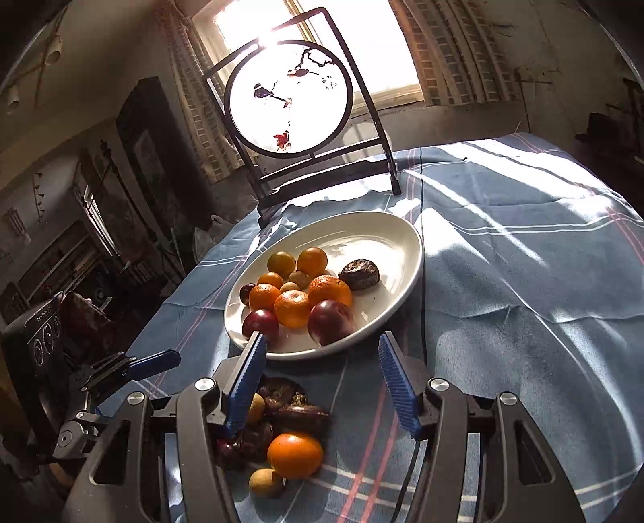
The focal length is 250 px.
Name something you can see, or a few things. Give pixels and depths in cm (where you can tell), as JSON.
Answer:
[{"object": "round painted screen", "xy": [288, 97], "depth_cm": 45.1}, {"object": "thin black cable", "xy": [423, 318]}, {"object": "white plate", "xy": [374, 241], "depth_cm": 32.9}]

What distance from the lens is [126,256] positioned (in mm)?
2376

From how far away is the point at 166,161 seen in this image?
1.326 metres

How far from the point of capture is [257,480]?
0.127 m

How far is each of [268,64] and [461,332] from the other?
0.613 meters

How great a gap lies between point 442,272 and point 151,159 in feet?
6.338

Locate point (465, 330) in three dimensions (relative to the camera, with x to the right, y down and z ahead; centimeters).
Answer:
(12.1, 4.9, 18.3)

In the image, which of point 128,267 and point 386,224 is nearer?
point 386,224

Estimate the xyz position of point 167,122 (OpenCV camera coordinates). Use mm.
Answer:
(-1106, -1073, 1244)

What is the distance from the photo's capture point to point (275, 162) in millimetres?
1328

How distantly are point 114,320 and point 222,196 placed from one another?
8.524ft

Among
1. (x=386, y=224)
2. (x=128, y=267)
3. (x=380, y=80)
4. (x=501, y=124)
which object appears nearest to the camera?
(x=386, y=224)

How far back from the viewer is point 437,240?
0.282 m

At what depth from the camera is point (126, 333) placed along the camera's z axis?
2.242 meters

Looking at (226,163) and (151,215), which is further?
(151,215)

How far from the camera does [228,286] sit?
0.419 meters

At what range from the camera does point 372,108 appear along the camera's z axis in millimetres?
427

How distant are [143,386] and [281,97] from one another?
63.3 centimetres
